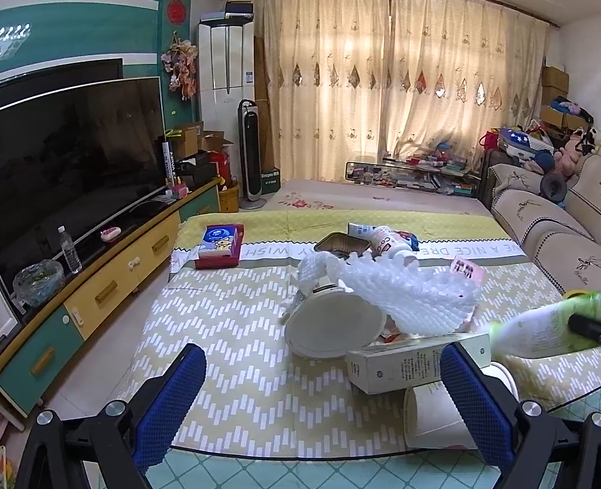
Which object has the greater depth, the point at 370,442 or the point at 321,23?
The point at 321,23.
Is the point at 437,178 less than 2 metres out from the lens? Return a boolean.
False
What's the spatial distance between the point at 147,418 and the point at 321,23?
3.09 metres.
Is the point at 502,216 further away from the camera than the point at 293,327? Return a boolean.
True
